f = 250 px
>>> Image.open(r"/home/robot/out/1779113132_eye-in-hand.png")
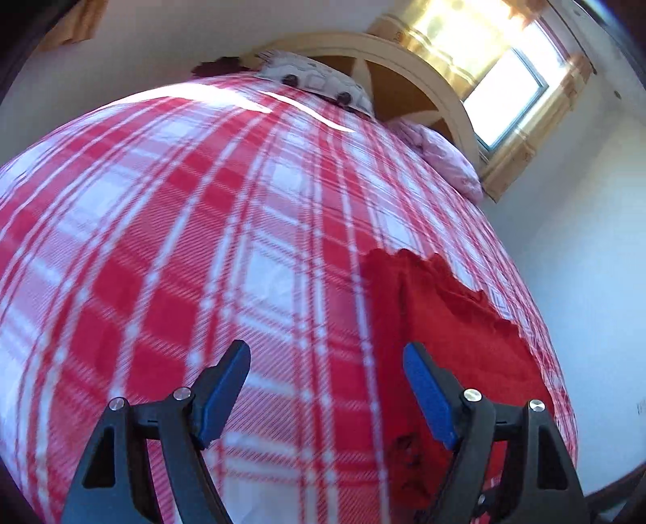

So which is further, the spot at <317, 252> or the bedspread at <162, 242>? spot at <317, 252>
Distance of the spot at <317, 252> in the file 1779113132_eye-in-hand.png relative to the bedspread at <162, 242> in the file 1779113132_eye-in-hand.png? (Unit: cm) 13.8
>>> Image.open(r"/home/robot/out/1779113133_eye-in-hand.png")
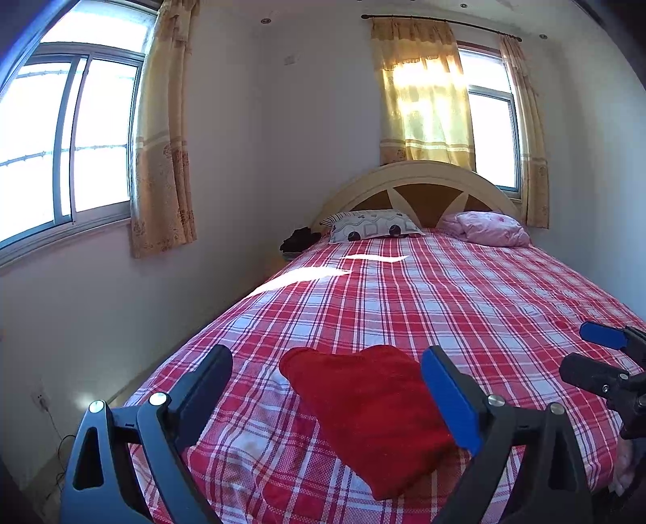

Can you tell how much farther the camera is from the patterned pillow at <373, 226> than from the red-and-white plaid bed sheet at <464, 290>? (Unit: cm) 77.1
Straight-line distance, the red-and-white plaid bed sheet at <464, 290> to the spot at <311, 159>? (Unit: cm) 170.1
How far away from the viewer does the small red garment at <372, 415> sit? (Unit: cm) 27.4
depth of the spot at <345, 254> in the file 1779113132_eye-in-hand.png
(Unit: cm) 25.2
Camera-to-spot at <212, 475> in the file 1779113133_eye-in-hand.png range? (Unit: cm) 21.9
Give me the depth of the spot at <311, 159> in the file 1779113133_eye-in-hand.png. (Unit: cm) 194.1
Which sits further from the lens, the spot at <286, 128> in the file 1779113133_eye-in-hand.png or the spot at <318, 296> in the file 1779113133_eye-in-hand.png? spot at <286, 128> in the file 1779113133_eye-in-hand.png
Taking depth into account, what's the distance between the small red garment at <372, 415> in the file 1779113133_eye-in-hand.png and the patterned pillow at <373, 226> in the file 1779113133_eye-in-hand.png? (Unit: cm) 133.9
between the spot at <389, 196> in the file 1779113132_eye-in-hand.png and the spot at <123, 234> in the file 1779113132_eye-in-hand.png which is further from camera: spot at <389, 196> in the file 1779113132_eye-in-hand.png
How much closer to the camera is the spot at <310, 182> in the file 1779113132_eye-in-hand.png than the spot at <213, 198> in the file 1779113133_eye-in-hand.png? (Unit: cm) 124.8
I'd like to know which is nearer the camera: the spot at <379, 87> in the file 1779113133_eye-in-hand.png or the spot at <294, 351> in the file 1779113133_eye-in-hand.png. spot at <294, 351> in the file 1779113133_eye-in-hand.png
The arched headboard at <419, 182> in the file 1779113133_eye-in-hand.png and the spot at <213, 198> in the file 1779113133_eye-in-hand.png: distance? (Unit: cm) 154.5
